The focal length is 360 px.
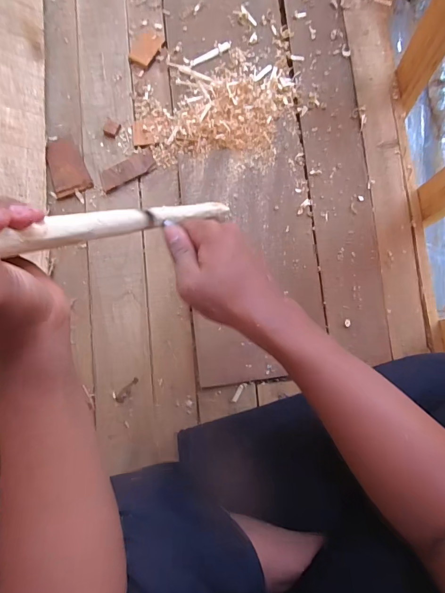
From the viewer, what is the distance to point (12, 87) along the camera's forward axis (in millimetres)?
551

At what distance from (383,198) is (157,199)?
0.348 metres

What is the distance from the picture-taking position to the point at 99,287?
1.820ft

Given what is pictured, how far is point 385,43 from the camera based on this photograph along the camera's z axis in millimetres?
588

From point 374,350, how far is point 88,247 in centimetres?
46.1

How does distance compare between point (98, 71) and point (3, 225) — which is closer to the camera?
point (3, 225)

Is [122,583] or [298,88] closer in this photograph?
[122,583]

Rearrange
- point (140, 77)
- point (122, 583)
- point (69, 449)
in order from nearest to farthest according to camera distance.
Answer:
point (69, 449), point (122, 583), point (140, 77)

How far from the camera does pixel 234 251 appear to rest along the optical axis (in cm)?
31.9

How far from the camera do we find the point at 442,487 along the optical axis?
0.277m

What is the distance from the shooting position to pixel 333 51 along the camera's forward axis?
0.581m

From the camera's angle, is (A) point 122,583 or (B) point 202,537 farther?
(B) point 202,537

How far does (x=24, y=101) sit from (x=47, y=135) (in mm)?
56

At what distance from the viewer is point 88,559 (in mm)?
244

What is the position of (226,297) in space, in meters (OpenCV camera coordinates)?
(0.003, 0.001, 0.310)

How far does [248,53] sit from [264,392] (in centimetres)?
54.2

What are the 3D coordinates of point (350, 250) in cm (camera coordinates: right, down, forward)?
(19.5, -7.0, 54.6)

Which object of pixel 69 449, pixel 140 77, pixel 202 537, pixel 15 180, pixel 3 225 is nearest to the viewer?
pixel 3 225

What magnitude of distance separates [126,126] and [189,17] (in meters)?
0.217

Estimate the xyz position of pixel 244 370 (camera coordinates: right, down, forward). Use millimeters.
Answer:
(32, 108, 525)

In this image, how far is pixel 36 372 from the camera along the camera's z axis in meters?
0.222

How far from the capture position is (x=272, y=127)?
1.857 ft

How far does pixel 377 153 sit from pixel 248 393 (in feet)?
1.366
